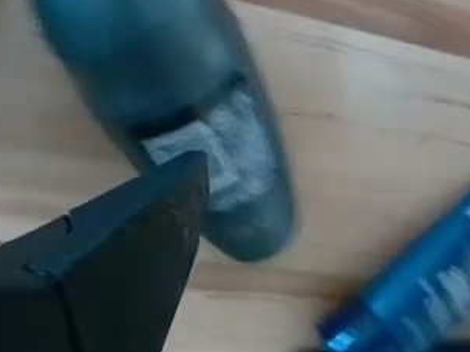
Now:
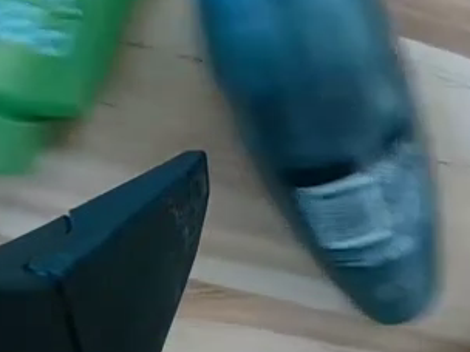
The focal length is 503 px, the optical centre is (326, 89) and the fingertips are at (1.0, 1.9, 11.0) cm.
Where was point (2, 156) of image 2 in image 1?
out of view
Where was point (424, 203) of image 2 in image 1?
[267, 148]
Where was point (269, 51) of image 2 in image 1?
[98, 17]
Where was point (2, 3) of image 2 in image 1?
out of view
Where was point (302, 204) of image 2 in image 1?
[149, 156]
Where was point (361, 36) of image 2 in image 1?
out of view
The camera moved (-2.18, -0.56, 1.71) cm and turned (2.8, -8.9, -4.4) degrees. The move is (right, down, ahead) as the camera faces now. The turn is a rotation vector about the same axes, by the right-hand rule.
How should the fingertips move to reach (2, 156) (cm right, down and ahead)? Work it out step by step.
In image 1: out of view, so can't triangulate
Estimated depth ≈ 12.5 cm
Right of the camera = (x - centre x) * depth / focal length = (2 - 326) * 12.5 / 503 = -8.1 cm
Down from the camera = (y - centre y) * depth / focal length = (156 - 89) * 12.5 / 503 = 1.7 cm
Offset = (right, down, depth) - fingertips = (-8.1, 1.7, 12.5) - (1.0, 1.9, 11.0) = (-9.1, -0.2, 1.5) cm
Between the fingers? no
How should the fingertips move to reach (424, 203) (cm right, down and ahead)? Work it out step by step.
In image 1: (267, 148)
Lens distortion: small
Without the rotation = (267, 148) rotated by (-2.8, 8.9, 4.4) degrees = (340, 171)
Parallax in x = 340 - 424 = -84 px
Pixels from centre = 340 - 326 = 14 px
Depth = (focal length * move right - pixels from centre * move ahead) / parallax = (503 * (-2.18) - 14 * 1.71) / (-84) = (-1096.54 - 23.94) / (-84) = -1120.48 / (-84) = 13.3 cm
Right of the camera = (x - centre x) * depth / focal length = (424 - 326) * 13.3 / 503 = 2.6 cm
Down from the camera = (y - centre y) * depth / focal length = (203 - 89) * 13.3 / 503 = 3.0 cm
Offset = (right, down, depth) - fingertips = (2.6, 3.0, 13.3) - (1.0, 1.9, 11.0) = (1.6, 1.1, 2.3) cm
Between the fingers? no
